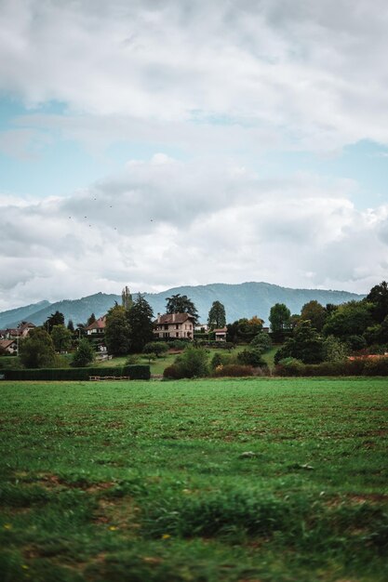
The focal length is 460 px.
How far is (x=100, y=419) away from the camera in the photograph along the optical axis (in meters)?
21.5

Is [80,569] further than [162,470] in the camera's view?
No

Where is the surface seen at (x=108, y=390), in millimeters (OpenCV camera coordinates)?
(-8179, 9557, 44344)

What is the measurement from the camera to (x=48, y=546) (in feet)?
20.5

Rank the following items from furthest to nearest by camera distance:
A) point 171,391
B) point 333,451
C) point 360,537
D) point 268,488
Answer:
point 171,391 → point 333,451 → point 268,488 → point 360,537

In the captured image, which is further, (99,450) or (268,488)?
(99,450)

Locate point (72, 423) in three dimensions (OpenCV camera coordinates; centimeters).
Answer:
(-534, 581, 2033)

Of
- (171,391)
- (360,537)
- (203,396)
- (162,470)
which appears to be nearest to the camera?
(360,537)

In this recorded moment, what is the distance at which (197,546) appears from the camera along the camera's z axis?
6.41 meters

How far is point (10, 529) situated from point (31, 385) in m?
53.5

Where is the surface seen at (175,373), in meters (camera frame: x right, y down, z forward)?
(-3.00, 13.30, 74.94)

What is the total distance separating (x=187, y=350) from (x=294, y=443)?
6126 centimetres

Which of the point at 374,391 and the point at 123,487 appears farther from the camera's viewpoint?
the point at 374,391

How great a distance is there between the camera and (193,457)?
40.4ft

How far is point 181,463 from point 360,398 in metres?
23.0

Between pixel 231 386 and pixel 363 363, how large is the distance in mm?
22078

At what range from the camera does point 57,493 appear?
337 inches

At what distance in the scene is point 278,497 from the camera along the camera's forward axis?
25.6 ft

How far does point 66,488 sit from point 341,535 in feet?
16.6

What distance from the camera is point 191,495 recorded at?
801 cm

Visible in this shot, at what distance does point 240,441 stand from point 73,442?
5.51m

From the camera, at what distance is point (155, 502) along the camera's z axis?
25.4ft

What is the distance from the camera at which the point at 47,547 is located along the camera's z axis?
6242 millimetres
